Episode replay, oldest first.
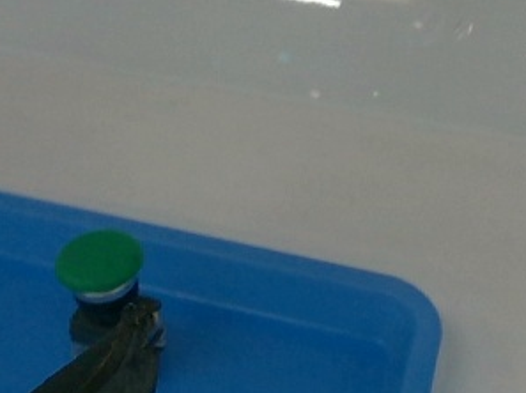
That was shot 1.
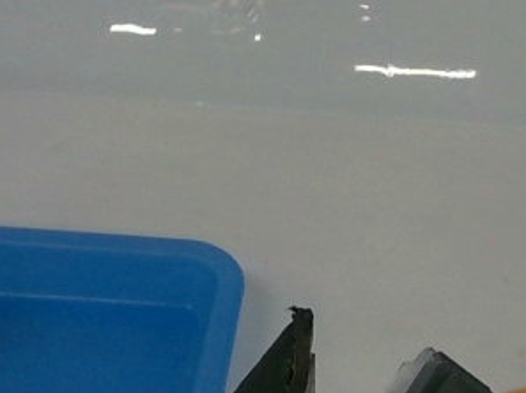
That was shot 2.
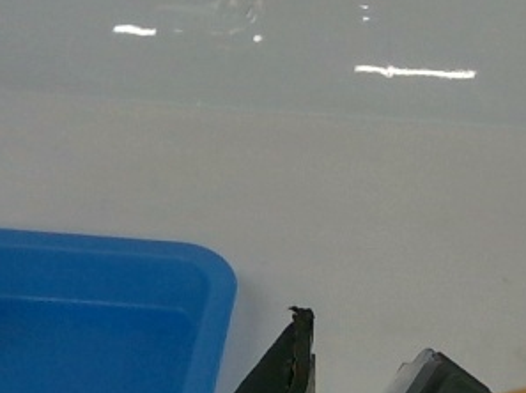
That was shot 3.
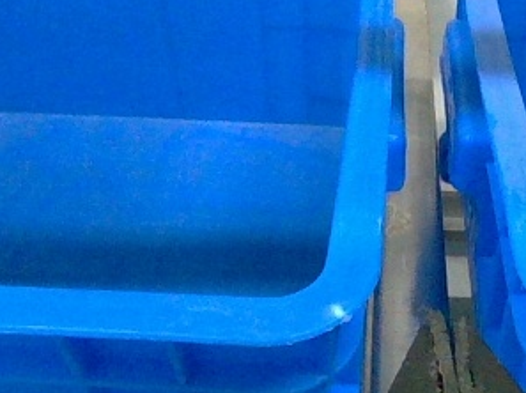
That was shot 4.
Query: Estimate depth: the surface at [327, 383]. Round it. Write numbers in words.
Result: twenty-one centimetres
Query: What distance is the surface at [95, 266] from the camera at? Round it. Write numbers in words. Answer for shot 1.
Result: thirty-four centimetres
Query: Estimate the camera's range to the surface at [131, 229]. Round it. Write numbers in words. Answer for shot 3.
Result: forty-seven centimetres
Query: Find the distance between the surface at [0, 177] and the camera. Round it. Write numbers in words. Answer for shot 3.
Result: fifty-two centimetres
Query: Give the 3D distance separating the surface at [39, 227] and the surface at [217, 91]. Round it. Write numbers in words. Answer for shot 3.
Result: twenty centimetres
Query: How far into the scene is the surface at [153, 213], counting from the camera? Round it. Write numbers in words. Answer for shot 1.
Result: forty-nine centimetres
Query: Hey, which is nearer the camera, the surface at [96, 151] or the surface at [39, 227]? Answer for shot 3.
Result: the surface at [39, 227]
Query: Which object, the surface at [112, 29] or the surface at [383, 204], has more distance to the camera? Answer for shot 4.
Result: the surface at [112, 29]
